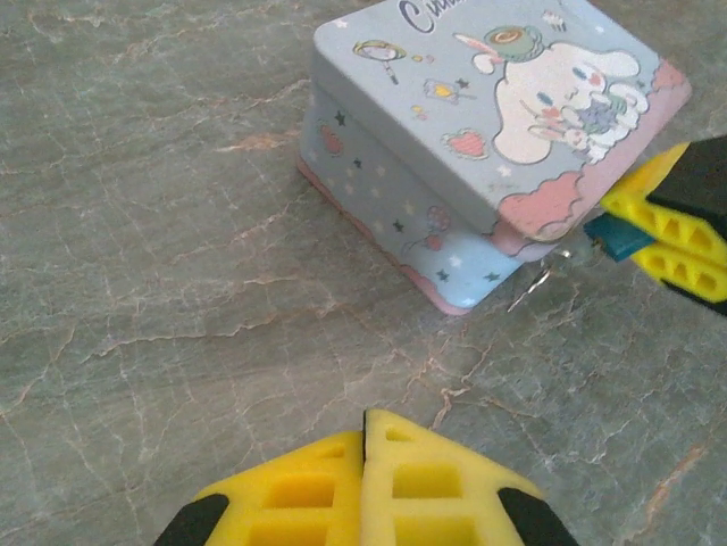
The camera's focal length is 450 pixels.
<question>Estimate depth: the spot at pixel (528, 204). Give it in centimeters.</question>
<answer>The depth is 16.3 cm.</answer>
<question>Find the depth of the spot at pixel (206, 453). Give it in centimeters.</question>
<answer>Roughly 16.7 cm.</answer>
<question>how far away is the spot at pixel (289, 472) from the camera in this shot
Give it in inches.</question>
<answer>The camera is 2.8 in from the spot at pixel (289, 472).</answer>
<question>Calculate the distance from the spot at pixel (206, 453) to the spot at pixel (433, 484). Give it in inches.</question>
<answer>I'd say 4.9 in.</answer>
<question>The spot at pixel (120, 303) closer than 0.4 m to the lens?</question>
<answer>Yes.</answer>
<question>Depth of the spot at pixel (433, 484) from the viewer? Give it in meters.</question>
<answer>About 0.068 m.</answer>
